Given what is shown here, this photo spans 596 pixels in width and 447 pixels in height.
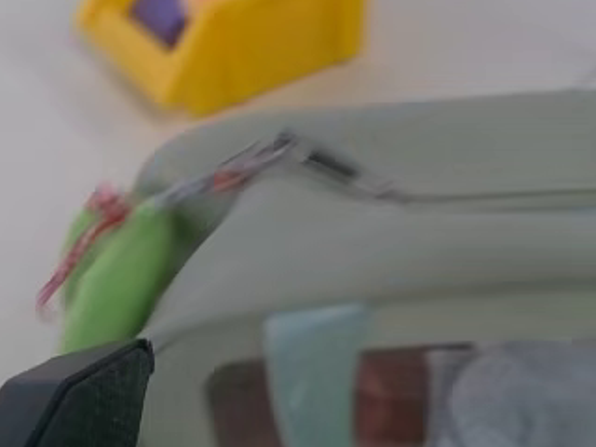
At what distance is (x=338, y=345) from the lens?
0.173m

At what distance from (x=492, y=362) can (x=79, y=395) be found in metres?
0.211

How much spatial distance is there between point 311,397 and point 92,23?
0.384m

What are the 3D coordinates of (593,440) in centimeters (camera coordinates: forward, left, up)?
(24.8, -10.4, -7.6)

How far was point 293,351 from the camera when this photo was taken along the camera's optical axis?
174 mm

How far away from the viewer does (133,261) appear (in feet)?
0.618

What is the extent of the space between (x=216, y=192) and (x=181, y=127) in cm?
27.9

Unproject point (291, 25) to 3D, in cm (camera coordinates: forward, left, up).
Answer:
(47.3, 0.3, 12.1)

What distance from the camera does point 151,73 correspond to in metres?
0.453

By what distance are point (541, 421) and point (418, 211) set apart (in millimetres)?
115

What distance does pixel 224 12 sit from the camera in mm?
434

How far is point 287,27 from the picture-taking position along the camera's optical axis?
0.473 m

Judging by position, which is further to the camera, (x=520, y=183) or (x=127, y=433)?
(x=520, y=183)

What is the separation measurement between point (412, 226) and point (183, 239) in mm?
61

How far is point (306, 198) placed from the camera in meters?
0.187

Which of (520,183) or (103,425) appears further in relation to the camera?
(520,183)

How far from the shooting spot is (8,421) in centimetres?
7.1

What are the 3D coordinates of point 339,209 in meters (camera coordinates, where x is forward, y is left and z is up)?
(0.184, -0.011, 0.003)

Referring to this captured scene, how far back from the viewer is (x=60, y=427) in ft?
0.235

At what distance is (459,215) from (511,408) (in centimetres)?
10.5
